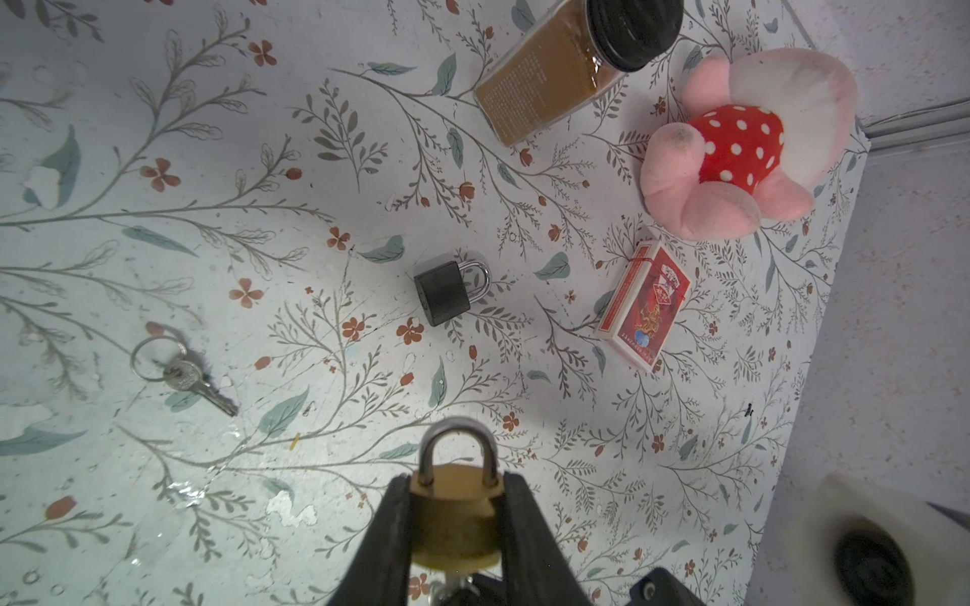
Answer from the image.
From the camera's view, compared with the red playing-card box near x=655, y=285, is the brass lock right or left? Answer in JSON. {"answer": "left"}
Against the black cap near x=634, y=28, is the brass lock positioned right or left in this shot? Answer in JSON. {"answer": "left"}
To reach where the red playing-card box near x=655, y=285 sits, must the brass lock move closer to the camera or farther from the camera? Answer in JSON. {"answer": "farther"}
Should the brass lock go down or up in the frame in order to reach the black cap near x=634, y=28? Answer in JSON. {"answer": "up"}
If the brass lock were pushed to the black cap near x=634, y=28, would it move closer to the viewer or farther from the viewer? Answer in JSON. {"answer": "farther"}
